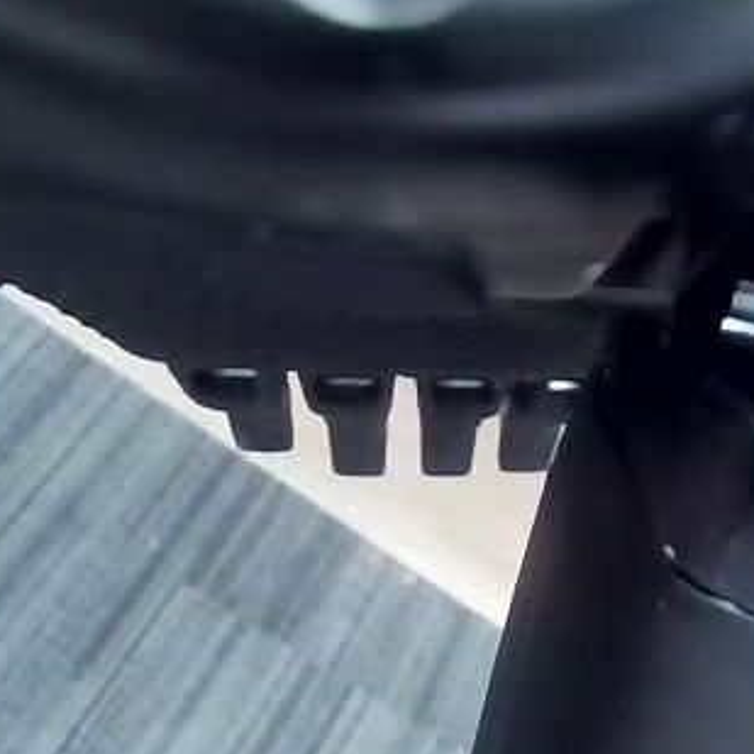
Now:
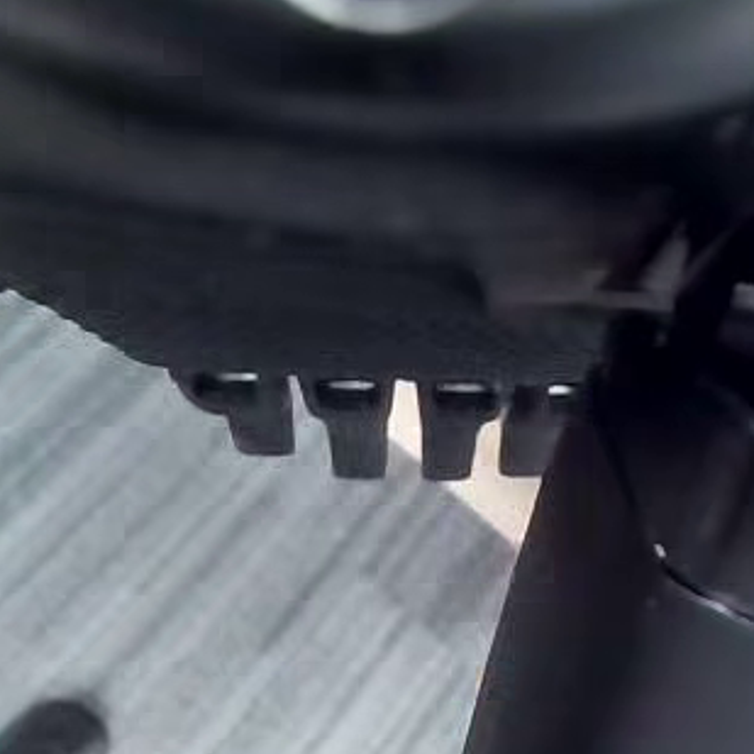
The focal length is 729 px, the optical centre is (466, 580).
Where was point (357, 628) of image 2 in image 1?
[185, 640]
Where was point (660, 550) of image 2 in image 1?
on the gripper
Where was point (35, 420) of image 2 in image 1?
out of view
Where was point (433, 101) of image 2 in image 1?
on the gripper
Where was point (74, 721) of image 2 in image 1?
out of view
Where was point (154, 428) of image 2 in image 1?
out of view
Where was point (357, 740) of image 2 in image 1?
out of view
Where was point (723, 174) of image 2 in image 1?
on the gripper
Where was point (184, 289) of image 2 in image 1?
on the gripper
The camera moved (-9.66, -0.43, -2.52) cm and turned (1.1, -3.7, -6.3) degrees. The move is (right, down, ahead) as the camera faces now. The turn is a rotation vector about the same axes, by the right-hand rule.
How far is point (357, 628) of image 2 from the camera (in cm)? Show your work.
Match in image 1: (185, 640)
Lens distortion: small
Corrected for the turn = (185, 640) rotated by (-1.1, 3.7, 6.3) degrees = (232, 625)
Shift in x = 232 − 357 = -125 px
Pixels from centre = 232 − 466 = -234 px
Depth = (focal length × move right − pixels from centre × move ahead) ÷ shift = (729 × (-9.66) − (-234) × (-2.52)) ÷ (-125) = (-7042.14 − 589.68) ÷ (-125) = -7631.82 ÷ (-125) = 61.1 cm
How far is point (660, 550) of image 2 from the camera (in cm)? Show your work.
Match in image 1: it moves with the camera, so can't triangulate
Depth ≈ 4.2 cm
